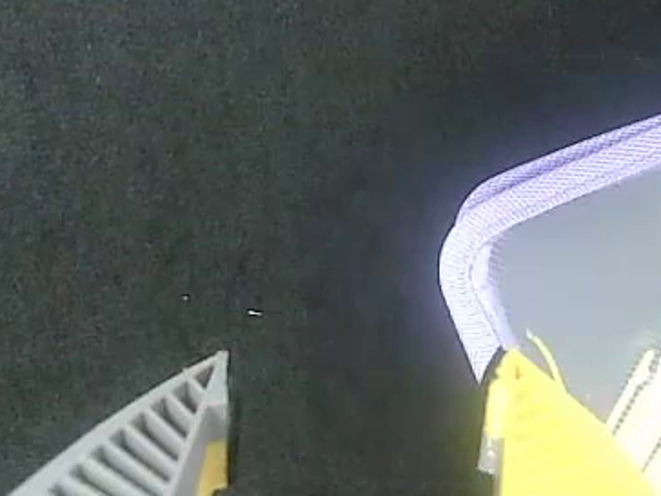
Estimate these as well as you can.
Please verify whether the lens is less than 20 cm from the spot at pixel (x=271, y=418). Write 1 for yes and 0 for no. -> 0
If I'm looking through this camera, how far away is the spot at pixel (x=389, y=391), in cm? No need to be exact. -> Estimated at 24 cm.
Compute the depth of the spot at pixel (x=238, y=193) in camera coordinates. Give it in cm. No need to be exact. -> About 24 cm.
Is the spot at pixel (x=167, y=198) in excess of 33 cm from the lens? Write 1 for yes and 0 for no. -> 0
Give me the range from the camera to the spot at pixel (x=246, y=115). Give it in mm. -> Somewhere near 242 mm.
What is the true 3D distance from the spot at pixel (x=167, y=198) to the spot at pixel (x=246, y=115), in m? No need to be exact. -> Around 0.03 m, point to point.
